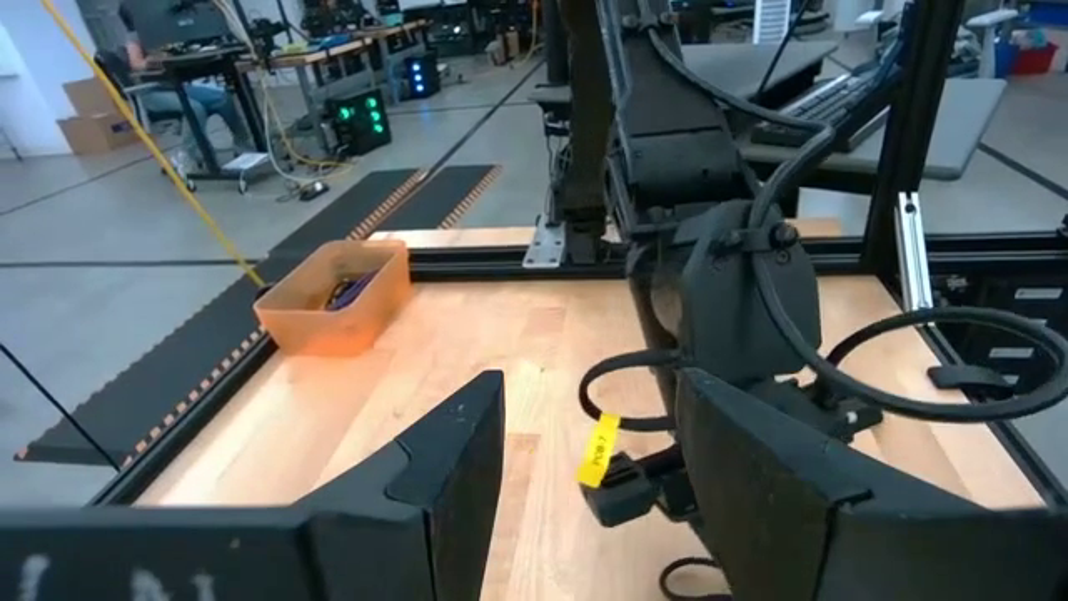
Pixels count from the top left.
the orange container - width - 20.1 cm
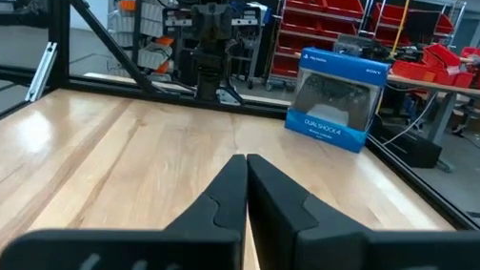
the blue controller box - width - 15.9 cm
